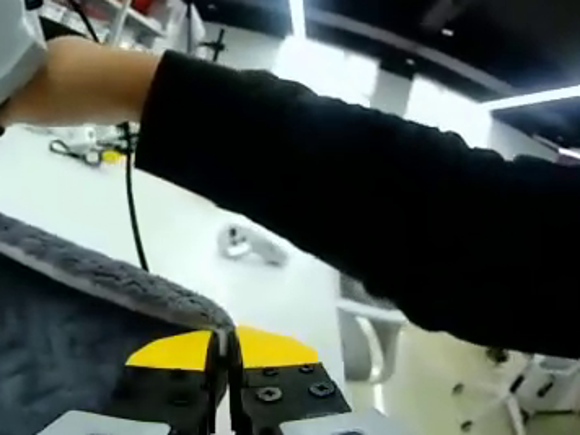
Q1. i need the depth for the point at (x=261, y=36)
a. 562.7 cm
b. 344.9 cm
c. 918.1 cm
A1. a. 562.7 cm

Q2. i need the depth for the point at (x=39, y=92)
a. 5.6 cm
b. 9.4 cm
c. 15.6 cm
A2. c. 15.6 cm

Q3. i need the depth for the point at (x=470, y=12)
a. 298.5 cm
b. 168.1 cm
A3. a. 298.5 cm

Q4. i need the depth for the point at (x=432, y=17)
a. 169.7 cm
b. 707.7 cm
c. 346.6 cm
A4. c. 346.6 cm

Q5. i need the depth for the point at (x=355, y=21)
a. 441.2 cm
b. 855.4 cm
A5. a. 441.2 cm

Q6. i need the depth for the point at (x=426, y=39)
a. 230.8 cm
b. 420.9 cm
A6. b. 420.9 cm

